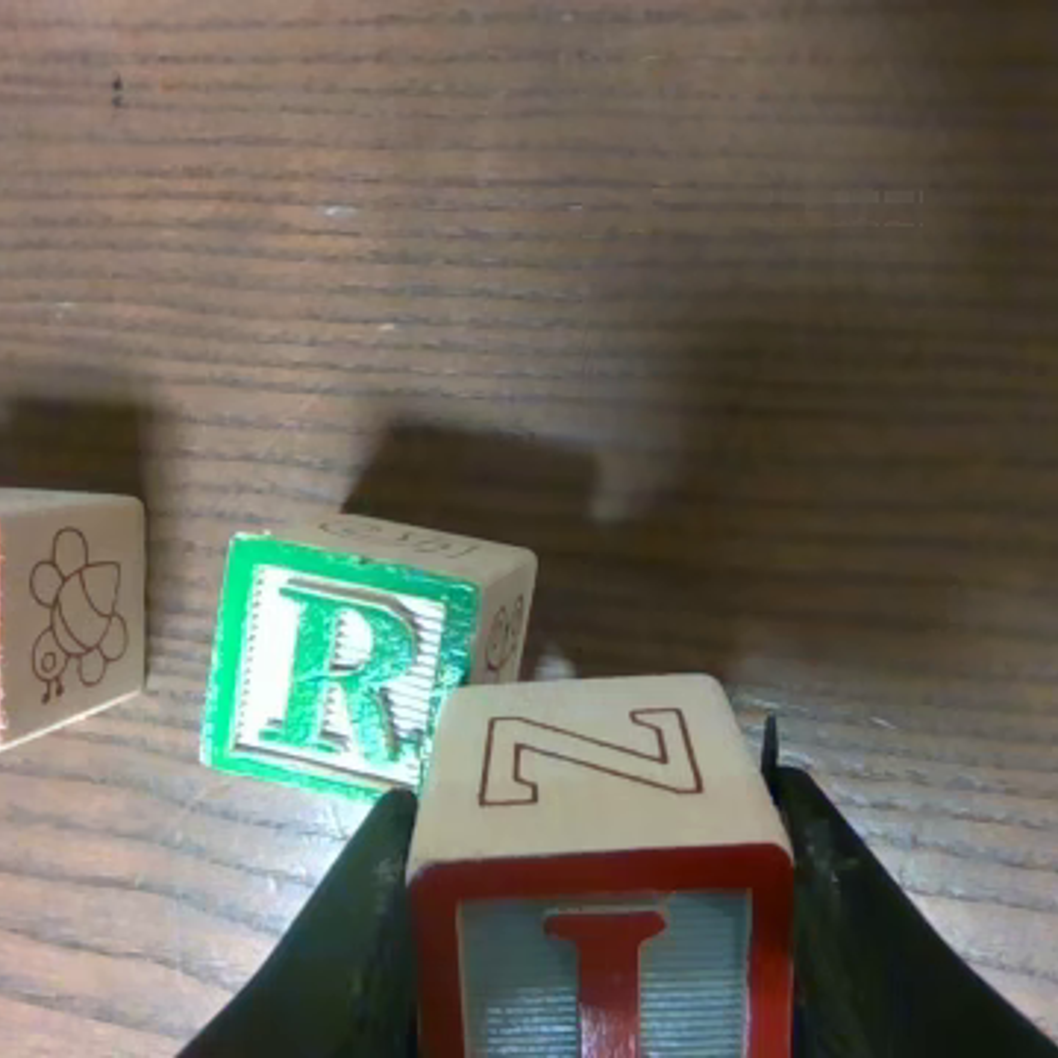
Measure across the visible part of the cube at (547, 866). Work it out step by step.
Real size ≈ 3.0 cm
Edge pixels: (409, 866), (792, 866)
Size in pixels = 792 - 409 = 383 px
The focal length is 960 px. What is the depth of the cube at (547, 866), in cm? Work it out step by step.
Depth = focal length · real size / size in pixels = 960 · 3.0 / 383 = 7.5 cm
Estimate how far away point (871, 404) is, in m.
0.123
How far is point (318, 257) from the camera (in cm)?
13.3
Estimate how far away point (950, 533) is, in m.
0.123
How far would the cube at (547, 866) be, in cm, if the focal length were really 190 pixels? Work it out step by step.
Depth = focal length · real size / size in pixels = 190 · 3.0 / 383 = 1.5 cm
